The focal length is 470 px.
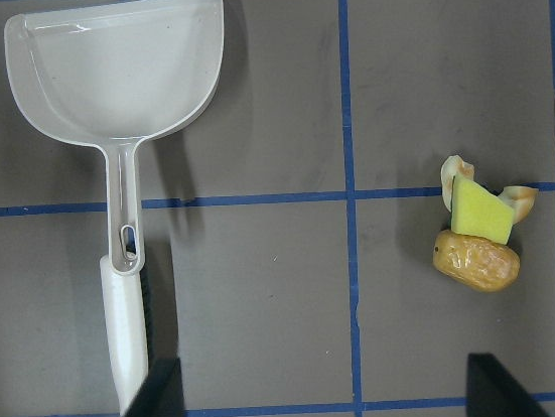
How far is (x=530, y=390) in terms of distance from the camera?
0.527 m

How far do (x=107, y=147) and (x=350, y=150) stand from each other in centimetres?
25.3

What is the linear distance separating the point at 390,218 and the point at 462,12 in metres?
0.241

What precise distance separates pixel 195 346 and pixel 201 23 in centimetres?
35.7

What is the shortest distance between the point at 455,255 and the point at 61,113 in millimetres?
444

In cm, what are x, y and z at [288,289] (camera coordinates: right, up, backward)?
(1.2, -9.1, -52.5)

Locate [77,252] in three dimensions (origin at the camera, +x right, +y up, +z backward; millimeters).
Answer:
(-223, -49, -527)

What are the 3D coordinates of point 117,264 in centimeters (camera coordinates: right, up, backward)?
(-14.8, -5.2, -43.7)

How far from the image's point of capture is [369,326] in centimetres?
52.6

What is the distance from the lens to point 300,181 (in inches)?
20.46

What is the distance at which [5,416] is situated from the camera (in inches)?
21.09

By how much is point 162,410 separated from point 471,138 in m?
0.480

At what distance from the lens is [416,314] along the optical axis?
52.5cm

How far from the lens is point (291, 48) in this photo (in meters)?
0.513

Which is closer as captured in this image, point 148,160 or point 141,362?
point 141,362

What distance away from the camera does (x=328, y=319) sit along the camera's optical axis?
52.6cm

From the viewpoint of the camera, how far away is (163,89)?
514 mm

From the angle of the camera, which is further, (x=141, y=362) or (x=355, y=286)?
(x=355, y=286)

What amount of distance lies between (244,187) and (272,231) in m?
0.058

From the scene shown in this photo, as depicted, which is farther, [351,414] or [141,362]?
[351,414]

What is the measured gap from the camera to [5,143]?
1.715 ft
